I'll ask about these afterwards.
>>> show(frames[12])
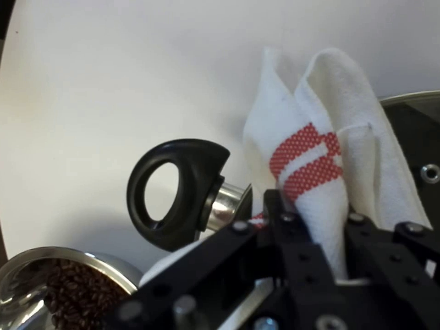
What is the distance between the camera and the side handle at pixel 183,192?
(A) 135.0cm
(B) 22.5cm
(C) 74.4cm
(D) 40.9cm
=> (B)
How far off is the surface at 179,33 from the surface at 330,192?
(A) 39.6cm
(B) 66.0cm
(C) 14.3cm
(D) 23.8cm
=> (D)
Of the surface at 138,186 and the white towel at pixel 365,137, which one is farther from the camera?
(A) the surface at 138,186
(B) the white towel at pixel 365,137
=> (A)
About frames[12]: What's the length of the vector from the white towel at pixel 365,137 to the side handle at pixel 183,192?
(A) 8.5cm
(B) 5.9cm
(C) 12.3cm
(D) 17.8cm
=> (C)
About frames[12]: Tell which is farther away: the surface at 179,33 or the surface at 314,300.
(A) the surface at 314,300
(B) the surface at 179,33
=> (B)
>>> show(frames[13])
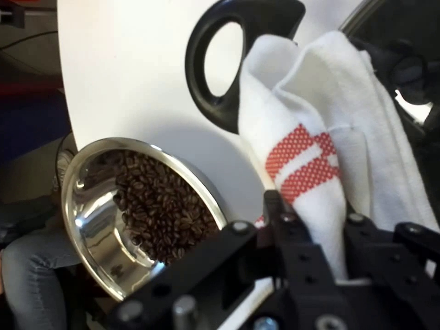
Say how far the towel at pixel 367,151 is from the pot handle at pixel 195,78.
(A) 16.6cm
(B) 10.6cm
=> (B)
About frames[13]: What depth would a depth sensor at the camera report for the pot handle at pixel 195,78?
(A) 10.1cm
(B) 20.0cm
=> (B)
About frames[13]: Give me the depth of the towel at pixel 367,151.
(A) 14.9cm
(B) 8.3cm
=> (A)
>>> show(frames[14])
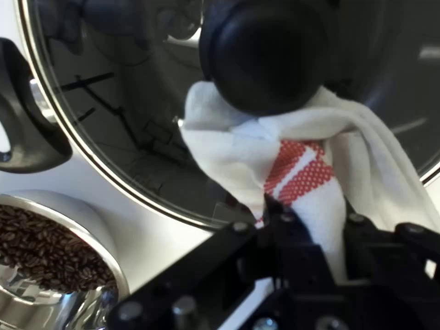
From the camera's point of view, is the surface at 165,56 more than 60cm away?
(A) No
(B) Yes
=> (A)
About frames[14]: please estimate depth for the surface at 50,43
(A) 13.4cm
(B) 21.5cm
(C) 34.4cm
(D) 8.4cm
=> (B)
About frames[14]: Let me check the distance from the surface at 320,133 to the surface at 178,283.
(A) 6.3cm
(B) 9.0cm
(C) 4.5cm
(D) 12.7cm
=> (B)
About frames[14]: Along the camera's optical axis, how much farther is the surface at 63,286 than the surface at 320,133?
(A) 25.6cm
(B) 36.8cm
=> (A)
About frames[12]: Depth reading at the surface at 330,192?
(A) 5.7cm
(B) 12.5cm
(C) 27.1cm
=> (B)
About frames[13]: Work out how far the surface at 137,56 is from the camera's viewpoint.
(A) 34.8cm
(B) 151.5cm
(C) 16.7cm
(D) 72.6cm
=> (A)
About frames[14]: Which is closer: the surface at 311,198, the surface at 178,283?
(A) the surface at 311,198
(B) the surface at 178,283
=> (B)
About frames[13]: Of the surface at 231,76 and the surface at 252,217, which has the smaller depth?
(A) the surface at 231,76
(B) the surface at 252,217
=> (A)
